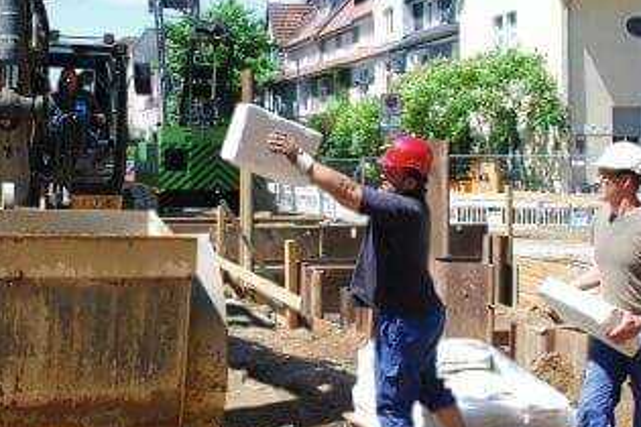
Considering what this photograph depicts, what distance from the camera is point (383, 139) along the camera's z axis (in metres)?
43.2

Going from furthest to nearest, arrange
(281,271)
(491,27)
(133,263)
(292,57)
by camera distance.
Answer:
(292,57) > (491,27) > (281,271) > (133,263)

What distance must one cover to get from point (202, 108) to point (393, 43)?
28860 millimetres

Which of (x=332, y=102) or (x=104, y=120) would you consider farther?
(x=332, y=102)

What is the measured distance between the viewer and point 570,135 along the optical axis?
32.9m

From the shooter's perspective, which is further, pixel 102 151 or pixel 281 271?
pixel 281 271

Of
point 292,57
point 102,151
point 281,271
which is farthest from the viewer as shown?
point 292,57

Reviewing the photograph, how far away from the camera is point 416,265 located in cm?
555

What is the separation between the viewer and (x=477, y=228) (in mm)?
12098

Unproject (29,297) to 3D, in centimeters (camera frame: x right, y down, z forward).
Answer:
(-128, 37, 493)

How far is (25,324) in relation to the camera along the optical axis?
4.94 meters

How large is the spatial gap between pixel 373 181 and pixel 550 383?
22.6 m

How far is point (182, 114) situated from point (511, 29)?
18.6 meters

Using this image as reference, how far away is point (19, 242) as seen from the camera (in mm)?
4882

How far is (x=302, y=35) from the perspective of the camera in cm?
6472

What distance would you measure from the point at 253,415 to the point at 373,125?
1447 inches

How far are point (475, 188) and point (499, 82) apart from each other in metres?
4.16

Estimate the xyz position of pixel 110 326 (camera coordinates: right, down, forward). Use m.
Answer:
(-0.95, 0.51, 5.08)

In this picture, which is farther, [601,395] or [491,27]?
[491,27]

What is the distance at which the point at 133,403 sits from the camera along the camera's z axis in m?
5.17

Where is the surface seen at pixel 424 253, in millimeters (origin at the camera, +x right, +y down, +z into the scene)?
(500, 190, 5578)

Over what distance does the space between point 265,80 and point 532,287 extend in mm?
31123

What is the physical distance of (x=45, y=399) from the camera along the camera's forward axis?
5025 millimetres
